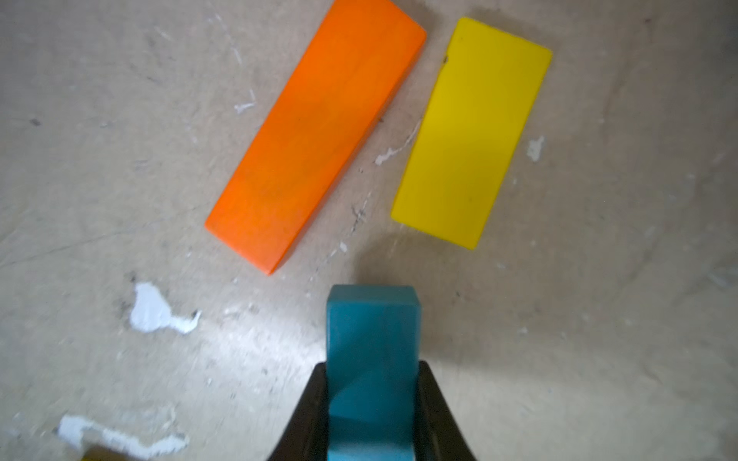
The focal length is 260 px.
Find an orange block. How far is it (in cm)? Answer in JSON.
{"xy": [357, 61], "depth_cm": 8.0}
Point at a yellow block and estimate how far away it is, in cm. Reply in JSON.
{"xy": [490, 77], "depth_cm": 7.8}
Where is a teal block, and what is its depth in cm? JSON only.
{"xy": [373, 315], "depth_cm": 8.0}
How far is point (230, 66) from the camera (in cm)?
9.6
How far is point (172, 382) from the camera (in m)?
0.115
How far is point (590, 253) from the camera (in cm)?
9.9
